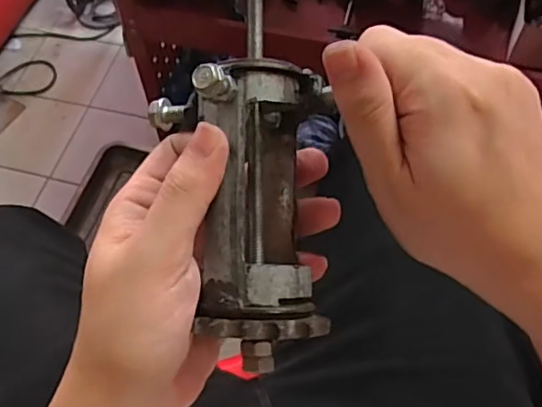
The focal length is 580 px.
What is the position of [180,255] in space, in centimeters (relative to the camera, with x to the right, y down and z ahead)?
(-3.4, 1.9, 21.6)

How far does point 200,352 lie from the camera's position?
0.247 m

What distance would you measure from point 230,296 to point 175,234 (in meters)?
0.031

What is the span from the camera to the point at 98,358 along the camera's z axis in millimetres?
210

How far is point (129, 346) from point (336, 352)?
0.298 m

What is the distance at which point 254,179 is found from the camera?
247 millimetres

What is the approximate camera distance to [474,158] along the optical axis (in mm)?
214

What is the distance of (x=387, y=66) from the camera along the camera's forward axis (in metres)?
0.218

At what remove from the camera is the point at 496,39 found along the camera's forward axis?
86.2cm

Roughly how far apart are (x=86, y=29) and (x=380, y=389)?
118.9cm

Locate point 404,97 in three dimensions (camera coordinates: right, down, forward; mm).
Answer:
(49, -39, 215)

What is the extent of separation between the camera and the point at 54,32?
1.352m

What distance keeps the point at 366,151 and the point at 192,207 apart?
0.228ft

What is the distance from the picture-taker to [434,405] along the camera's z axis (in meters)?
0.421

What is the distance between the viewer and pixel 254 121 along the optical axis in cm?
24.8

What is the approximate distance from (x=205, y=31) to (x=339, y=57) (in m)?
0.720

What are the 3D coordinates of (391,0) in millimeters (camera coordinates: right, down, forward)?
(179, -305, 882)
